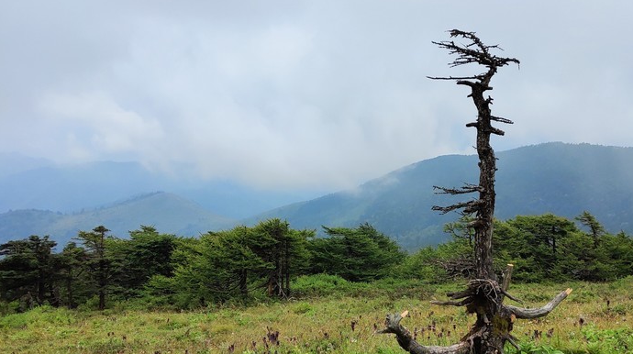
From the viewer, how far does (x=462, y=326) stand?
1023 cm

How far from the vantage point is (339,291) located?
27987mm

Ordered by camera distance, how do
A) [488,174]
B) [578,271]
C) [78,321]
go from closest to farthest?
[488,174] < [78,321] < [578,271]

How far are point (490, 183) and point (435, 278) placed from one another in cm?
2894

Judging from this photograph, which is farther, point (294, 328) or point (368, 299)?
point (368, 299)

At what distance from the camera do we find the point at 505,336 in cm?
538

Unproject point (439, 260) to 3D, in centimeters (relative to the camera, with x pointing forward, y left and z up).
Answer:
(569, -185, -127)

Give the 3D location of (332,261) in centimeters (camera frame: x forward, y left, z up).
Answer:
(3643, -159, -816)

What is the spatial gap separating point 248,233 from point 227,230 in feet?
14.2

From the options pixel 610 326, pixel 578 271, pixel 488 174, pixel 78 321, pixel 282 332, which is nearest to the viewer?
pixel 488 174

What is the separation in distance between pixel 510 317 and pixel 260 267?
22.0m

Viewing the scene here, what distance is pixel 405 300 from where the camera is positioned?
64.6ft

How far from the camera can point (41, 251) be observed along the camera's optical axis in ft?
92.0

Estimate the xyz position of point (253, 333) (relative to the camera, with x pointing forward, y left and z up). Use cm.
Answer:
(1254, 201, -511)

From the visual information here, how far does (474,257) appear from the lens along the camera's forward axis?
5499 millimetres

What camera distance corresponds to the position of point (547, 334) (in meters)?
7.33

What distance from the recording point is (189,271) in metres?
26.7

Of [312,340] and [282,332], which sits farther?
[282,332]

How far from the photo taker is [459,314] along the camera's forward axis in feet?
41.6

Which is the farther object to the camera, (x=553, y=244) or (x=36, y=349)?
(x=553, y=244)

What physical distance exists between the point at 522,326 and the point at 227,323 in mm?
11153

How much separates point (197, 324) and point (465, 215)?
14.2 m

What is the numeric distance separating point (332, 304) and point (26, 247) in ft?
75.0
